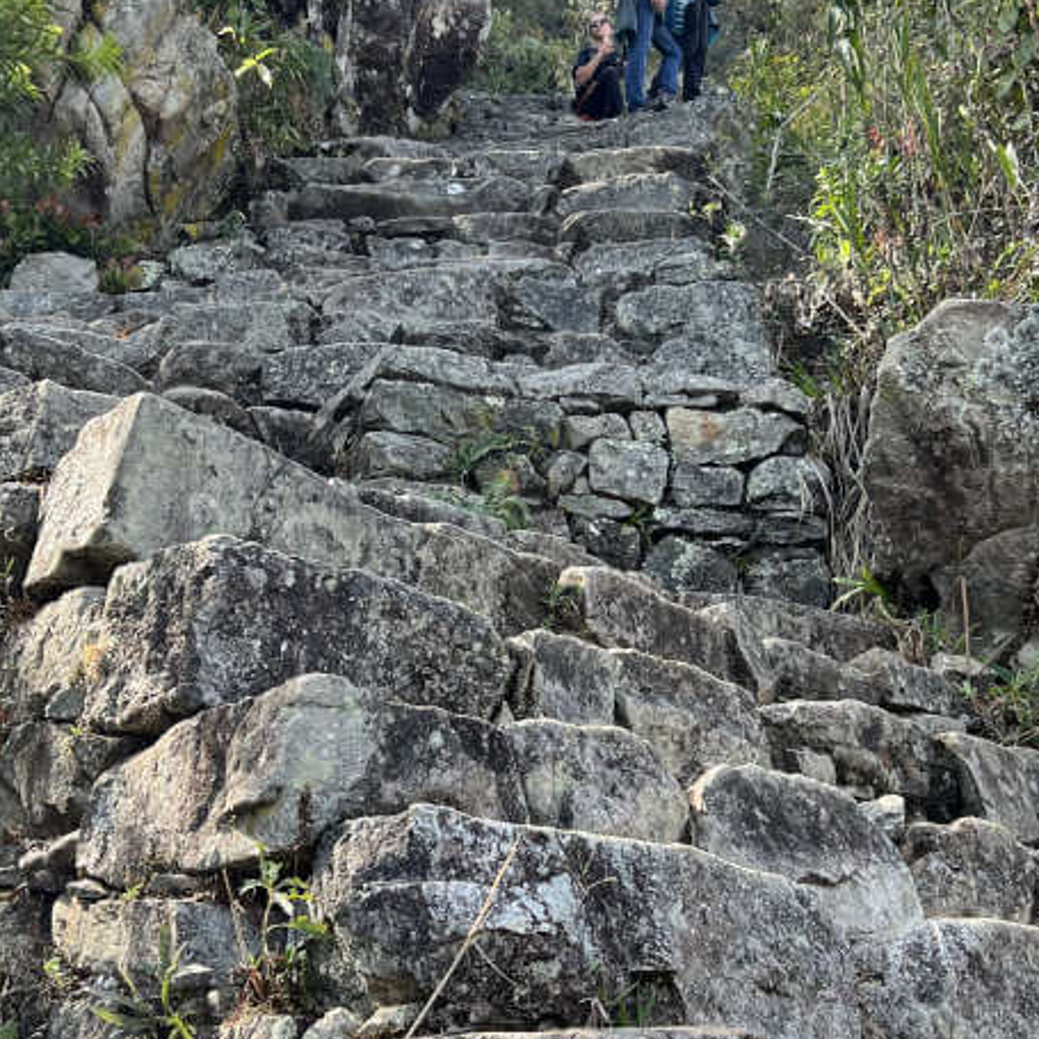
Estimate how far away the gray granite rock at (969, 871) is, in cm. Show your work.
Opposite edges: (908, 866), (1034, 866)
Actual size ≈ 24.9 cm
Size in the image = 1034 - 908 = 126 px
Focal length ≈ 1450 px
Depth = focal length × actual size / size in the image = 1450 × 24.9 / 126 = 286.5 cm
